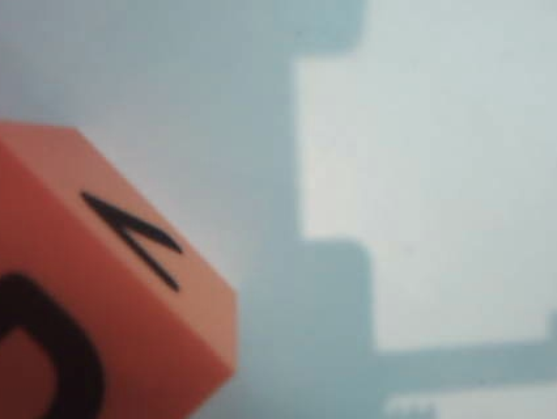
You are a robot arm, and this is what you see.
Input: How do pixel (455,225) and pixel (196,335) compare, which is closer to the camera? Reply in plain English.
Output: Pixel (196,335) sits closer.
Input: Distance from camera to the orange block at pixel (42,385): does it exceed 16 centimetres? Write 1 for yes and 0 for no.
Output: 0
Input: I want the one farther from the camera, pixel (552,123) or pixel (190,304). Reply in plain English.
Output: It would be pixel (552,123).
Input: Checking: how far is pixel (412,17) from my camera right now? No need to be exact. Reply in plain English.
Output: 14 centimetres, roughly.
Input: Which of these two is further from the camera: pixel (101,193), pixel (528,351)? Reply in plain English.
Output: Pixel (528,351) is deeper.
